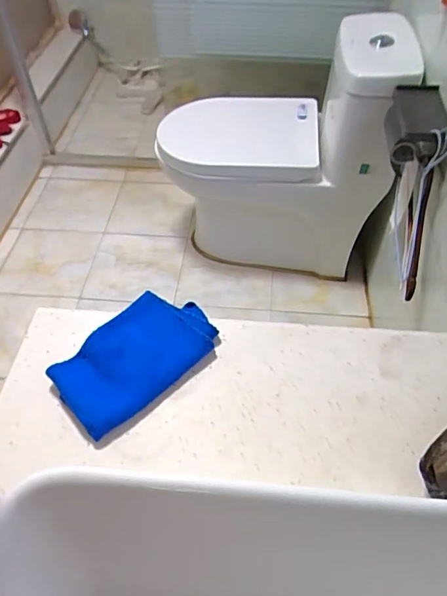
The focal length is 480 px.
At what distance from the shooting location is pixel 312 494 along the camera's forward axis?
0.258 m

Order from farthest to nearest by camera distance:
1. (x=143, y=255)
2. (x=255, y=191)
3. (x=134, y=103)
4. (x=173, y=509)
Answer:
(x=134, y=103)
(x=143, y=255)
(x=255, y=191)
(x=173, y=509)

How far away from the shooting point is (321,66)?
1.718m

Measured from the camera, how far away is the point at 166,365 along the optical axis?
1.460 ft

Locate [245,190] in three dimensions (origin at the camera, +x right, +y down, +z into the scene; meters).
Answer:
(0.060, -0.291, 1.303)

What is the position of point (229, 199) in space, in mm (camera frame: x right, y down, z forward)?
(16, -277, 1344)

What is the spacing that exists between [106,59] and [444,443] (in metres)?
2.157

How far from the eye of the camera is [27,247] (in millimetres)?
1611

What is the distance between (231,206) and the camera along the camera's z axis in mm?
1370

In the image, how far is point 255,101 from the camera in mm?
1448

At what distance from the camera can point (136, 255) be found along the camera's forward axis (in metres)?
1.627

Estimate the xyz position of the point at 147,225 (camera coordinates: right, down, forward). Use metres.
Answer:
(-0.263, -0.250, 1.653)

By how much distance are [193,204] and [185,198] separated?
0.043 m

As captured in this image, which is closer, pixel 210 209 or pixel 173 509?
pixel 173 509

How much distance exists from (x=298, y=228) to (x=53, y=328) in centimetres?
103.3

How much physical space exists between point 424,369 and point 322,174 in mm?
900

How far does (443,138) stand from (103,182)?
1263 millimetres

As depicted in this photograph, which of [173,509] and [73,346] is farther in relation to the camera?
[73,346]

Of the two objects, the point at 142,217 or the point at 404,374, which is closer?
the point at 404,374

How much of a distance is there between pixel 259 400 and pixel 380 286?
108.3cm

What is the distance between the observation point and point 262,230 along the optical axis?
1.439 meters

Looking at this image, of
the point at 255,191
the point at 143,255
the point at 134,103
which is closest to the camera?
the point at 255,191

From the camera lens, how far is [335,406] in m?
0.426
